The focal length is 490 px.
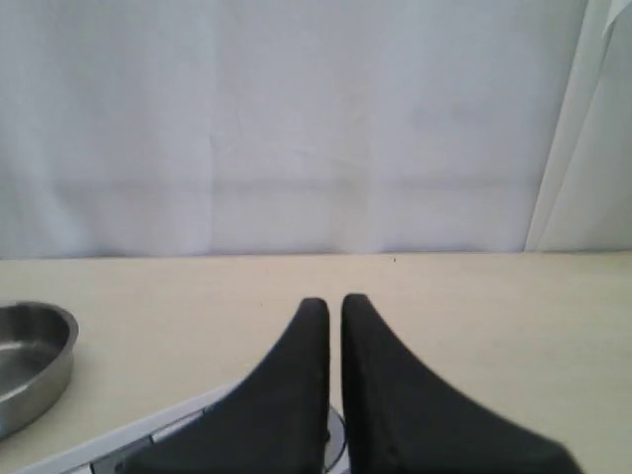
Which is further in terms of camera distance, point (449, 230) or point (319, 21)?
point (449, 230)

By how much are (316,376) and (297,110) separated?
2.030ft

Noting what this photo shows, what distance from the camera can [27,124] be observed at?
66.3 cm

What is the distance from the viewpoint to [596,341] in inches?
21.40

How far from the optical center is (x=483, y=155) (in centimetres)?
69.8

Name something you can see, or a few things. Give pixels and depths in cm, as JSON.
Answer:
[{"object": "board", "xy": [148, 427], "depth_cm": 43.0}, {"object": "bowl", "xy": [34, 361], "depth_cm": 50.8}]

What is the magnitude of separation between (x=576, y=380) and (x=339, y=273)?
314 millimetres

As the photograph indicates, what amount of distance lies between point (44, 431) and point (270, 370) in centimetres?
43.3

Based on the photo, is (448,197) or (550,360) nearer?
(550,360)

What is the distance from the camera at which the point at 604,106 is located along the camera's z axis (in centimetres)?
66.1

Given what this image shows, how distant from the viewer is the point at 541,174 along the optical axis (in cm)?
71.1

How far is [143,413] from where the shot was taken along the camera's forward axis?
1.458 ft

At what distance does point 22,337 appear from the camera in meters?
0.526

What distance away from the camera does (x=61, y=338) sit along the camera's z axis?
20.15 inches

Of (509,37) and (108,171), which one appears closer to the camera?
(509,37)

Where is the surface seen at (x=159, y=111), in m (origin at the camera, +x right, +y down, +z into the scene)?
(-0.211, -0.170, 0.660)

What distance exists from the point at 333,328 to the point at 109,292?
30.0 centimetres

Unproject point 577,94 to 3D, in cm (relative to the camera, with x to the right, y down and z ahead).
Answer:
(35.2, -19.2, 65.9)
